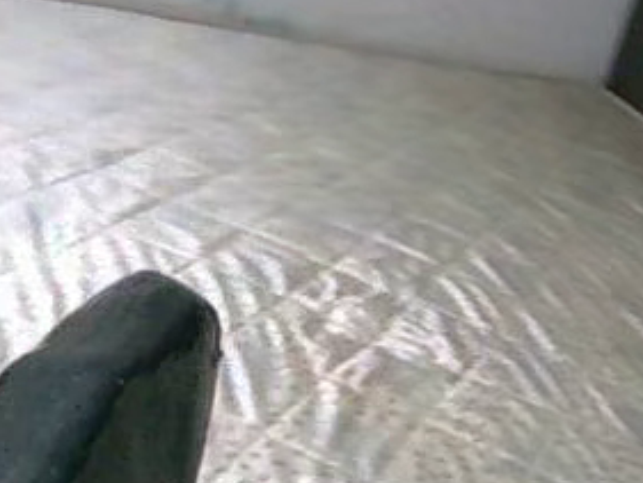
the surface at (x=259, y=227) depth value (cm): 98.7
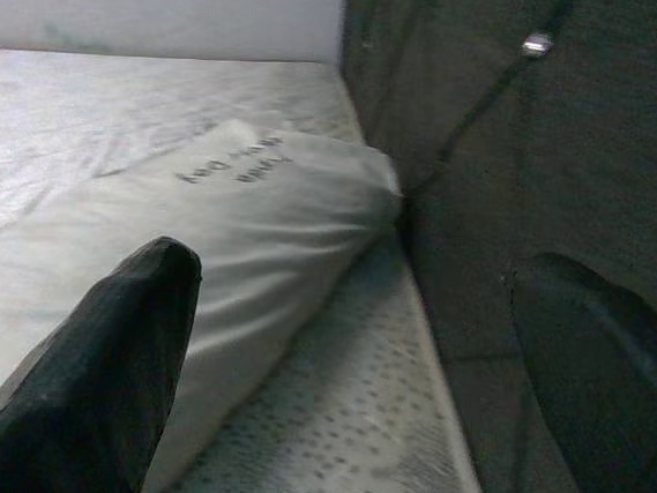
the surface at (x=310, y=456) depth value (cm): 42.2
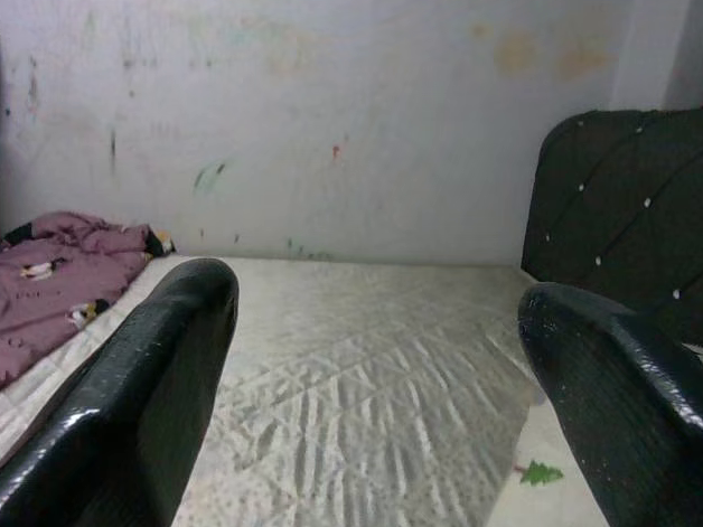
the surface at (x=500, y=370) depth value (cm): 94.9
